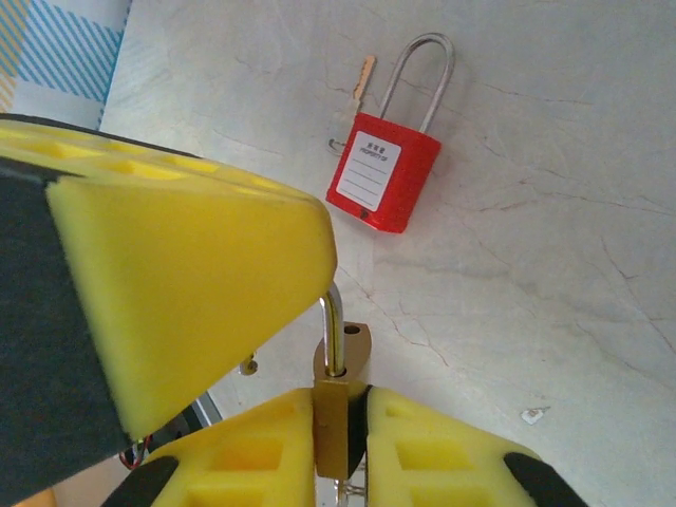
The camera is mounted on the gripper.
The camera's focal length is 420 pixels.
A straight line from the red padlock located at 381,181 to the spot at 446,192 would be 3cm long.
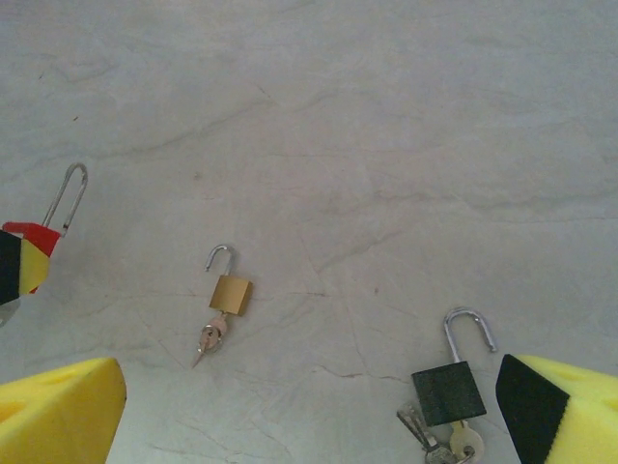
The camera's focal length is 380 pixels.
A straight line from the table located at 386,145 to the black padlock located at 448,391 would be 18cm long.
